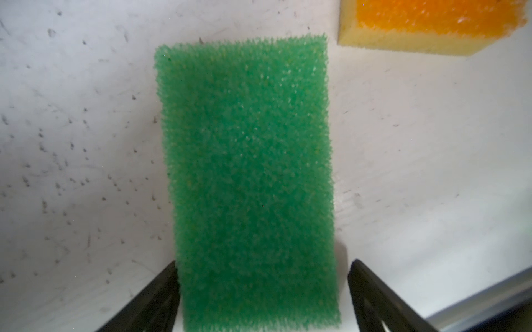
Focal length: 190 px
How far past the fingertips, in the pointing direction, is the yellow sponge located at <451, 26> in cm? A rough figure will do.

3 cm.

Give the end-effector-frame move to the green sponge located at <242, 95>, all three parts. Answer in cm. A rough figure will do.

1 cm left, 8 cm up, 1 cm forward.

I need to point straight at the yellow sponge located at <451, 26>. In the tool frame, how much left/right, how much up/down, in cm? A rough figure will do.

8 cm right, 10 cm up.

